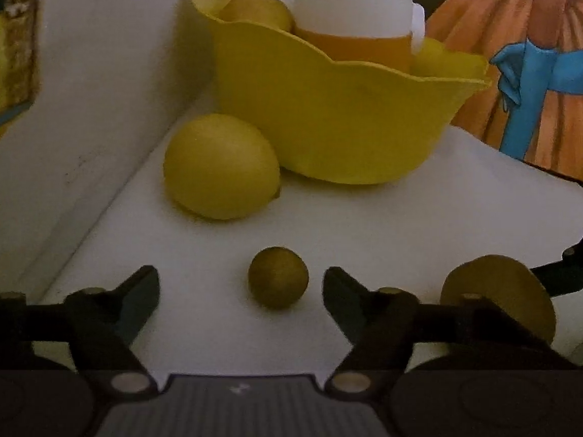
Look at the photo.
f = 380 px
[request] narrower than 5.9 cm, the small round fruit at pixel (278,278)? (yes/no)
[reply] yes
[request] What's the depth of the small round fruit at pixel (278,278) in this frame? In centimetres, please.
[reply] Somewhere near 15.3 cm.
